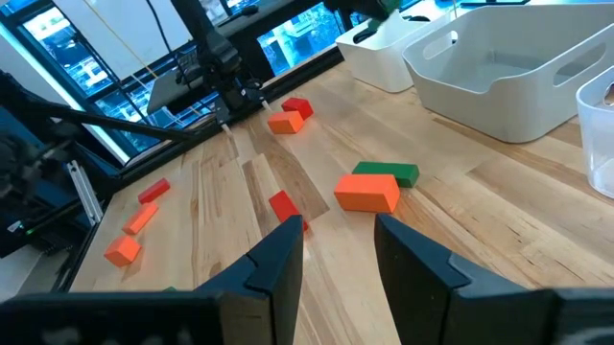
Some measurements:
need to line the fingers up with the red block seen at [284, 207], which way, left or right? left
Project the fingertip-to-red block seen at [284, 207] vector onto the approach axis: how long is it, in inches? No need to be exact. 10
